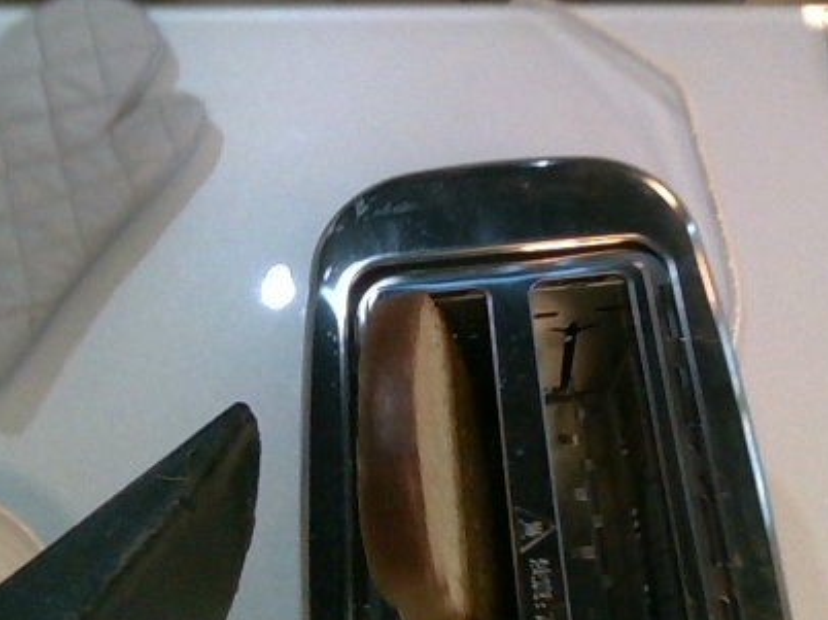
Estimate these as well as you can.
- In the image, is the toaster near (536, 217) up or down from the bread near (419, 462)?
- up
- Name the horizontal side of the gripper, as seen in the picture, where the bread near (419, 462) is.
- left
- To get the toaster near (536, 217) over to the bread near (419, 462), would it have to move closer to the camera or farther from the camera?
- closer
